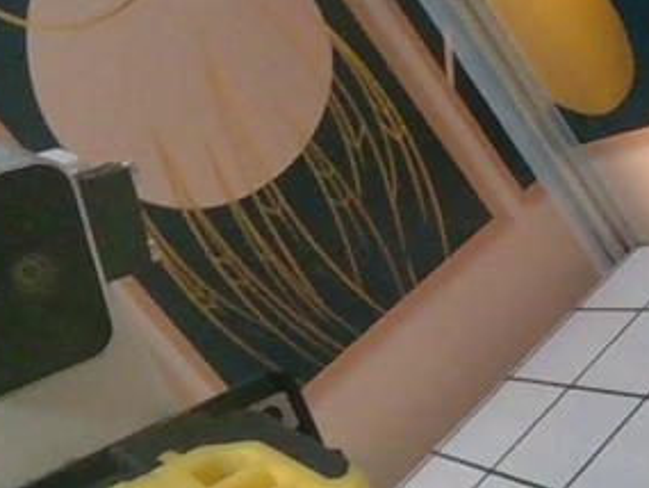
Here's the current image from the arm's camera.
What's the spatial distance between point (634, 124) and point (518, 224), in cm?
Roughly 15.9 centimetres.
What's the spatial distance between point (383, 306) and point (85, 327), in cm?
Roughly 67.4 centimetres.
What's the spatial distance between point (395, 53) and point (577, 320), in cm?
Roughly 30.7 centimetres.
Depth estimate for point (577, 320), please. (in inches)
Maybe 32.5 inches.
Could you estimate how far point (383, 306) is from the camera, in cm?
The camera is 85.1 centimetres from point (383, 306).
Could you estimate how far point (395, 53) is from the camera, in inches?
That's 34.3 inches.
